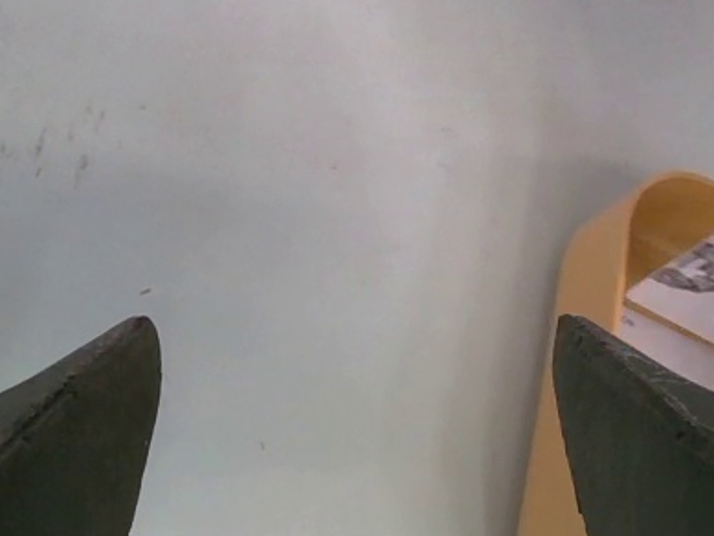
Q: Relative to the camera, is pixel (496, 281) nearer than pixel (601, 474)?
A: No
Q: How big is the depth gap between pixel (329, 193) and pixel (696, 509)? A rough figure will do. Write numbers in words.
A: Seven inches
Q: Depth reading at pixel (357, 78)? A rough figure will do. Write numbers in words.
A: Eleven inches
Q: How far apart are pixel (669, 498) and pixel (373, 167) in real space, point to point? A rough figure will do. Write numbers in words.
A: Eight inches
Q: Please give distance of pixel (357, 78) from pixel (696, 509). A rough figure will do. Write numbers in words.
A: Nine inches
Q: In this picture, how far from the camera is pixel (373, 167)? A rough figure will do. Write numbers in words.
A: Eleven inches
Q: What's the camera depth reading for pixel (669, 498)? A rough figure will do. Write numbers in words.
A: Four inches
